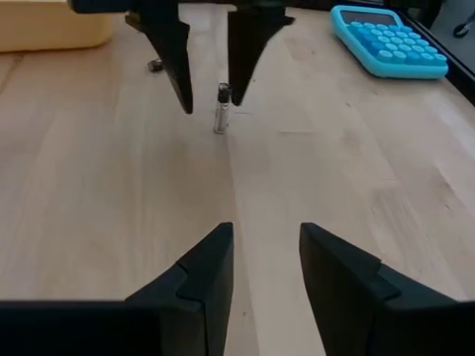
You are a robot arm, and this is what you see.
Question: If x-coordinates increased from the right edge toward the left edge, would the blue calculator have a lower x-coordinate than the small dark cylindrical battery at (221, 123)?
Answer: yes

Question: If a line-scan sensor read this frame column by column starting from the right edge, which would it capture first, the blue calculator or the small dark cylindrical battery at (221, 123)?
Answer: the blue calculator

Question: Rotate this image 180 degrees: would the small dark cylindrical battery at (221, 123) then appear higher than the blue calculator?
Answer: yes

